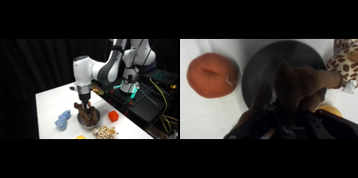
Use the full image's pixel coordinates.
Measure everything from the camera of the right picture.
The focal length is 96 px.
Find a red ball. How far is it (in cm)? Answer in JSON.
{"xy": [212, 74], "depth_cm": 16.6}
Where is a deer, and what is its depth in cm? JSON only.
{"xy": [299, 85], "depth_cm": 12.0}
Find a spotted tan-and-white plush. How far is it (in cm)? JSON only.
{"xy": [346, 60], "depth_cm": 18.8}
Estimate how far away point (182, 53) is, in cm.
20.9
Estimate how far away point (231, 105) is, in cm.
25.5
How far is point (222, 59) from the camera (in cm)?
17.8
